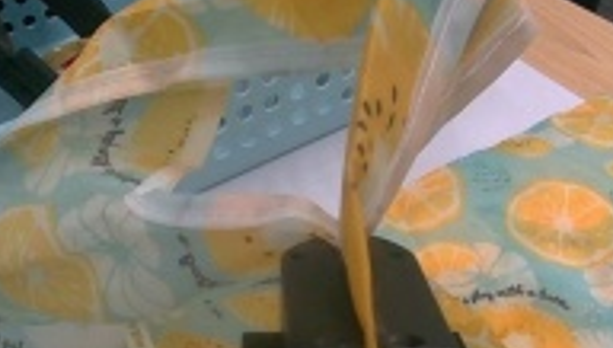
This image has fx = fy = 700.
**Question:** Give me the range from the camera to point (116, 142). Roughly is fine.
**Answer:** 19 cm

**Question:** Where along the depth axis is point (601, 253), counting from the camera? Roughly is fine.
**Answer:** 30 cm

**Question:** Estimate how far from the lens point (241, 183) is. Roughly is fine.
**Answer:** 36 cm

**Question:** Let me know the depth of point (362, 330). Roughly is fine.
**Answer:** 8 cm

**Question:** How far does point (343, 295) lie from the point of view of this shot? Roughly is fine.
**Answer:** 9 cm

